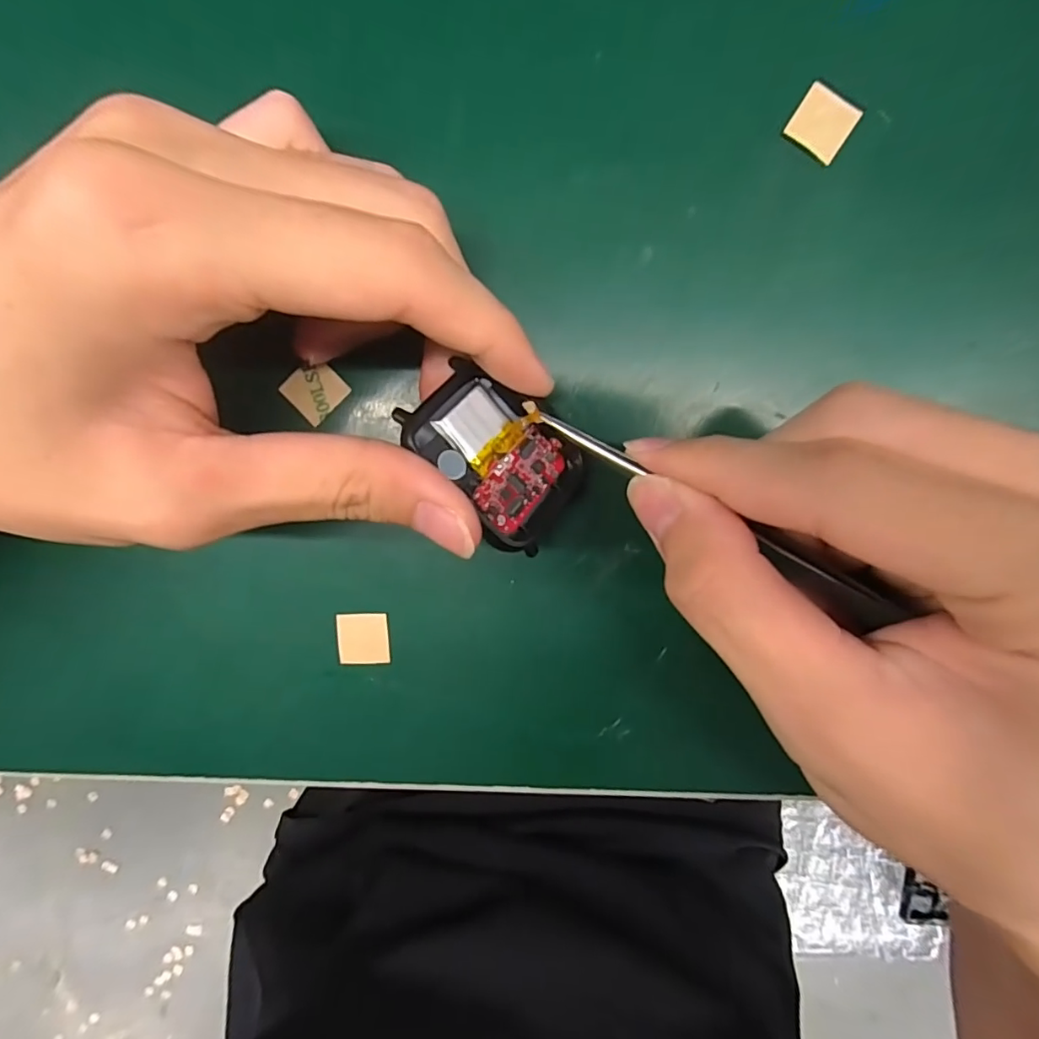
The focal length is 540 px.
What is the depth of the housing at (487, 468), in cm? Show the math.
Edge pixels: (396, 408), (529, 556)
True span ≈ 5.1 cm
Span in the image = √((529 − 396)² + (556 − 408)²) = 199 px
Depth = focal length × true span / span in the image = 540 × 5.1 / 199 = 13.8 cm
